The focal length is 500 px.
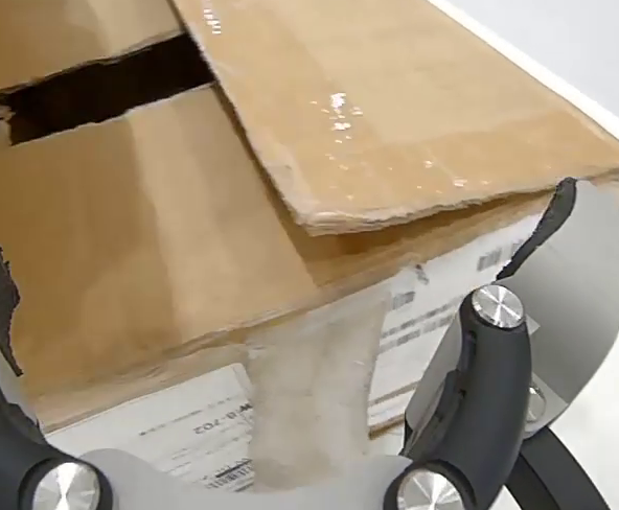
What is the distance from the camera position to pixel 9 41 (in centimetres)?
25.8

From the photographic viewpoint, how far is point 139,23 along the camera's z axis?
0.859ft

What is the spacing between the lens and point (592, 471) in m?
0.277

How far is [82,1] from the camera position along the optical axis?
0.915 ft

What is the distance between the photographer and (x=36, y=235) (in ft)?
0.578

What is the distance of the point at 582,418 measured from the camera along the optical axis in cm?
29.2

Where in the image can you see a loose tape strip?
(317, 387)

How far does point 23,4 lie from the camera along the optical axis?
11.05 inches
